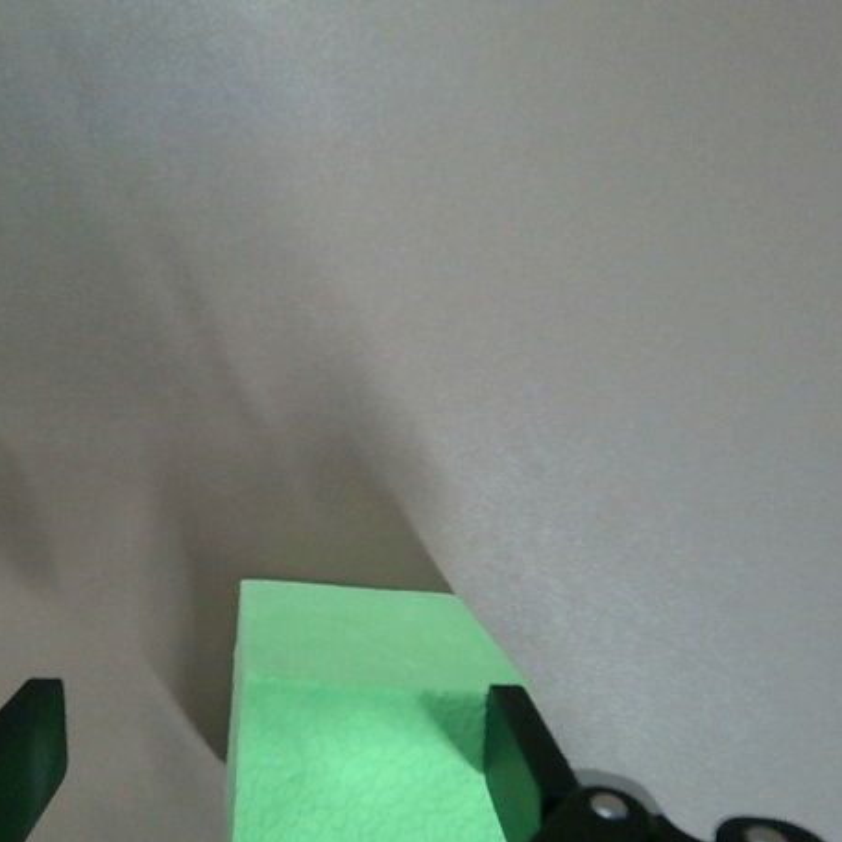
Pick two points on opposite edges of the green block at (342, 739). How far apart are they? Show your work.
True size ≈ 5.0 cm
Edge pixels: (232, 732), (483, 749)
Size in pixels = √((483 - 232)² + (749 - 732)²) = 252 px
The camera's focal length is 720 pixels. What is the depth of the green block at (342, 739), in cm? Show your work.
Distance = focal length · true size / size in pixels = 720 · 5.0 / 252 = 14.3 cm
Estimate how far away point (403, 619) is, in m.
0.178
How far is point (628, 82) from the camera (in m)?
0.177
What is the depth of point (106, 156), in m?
0.179
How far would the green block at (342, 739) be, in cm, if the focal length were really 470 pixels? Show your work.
Distance = focal length · true size / size in pixels = 470 · 5.0 / 252 = 9.3 cm
